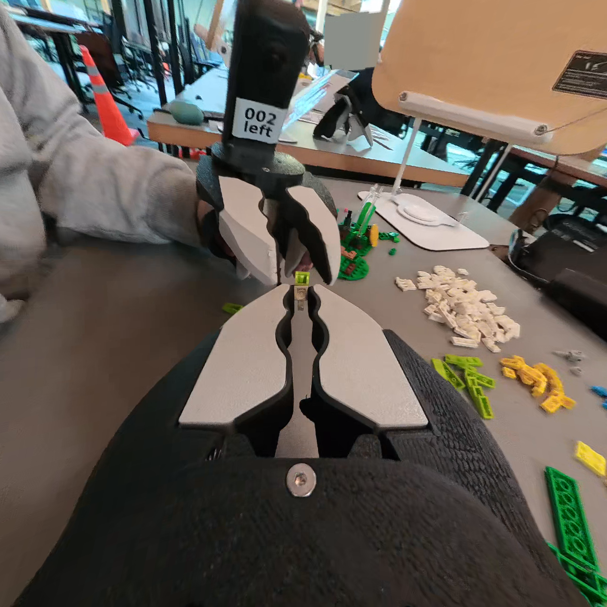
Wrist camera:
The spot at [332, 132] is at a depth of 0.648 meters.
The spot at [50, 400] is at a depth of 0.153 meters.
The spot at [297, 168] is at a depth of 0.205 meters.
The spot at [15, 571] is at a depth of 0.105 meters.
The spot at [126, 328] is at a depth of 0.199 meters.
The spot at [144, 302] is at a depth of 0.221 meters.
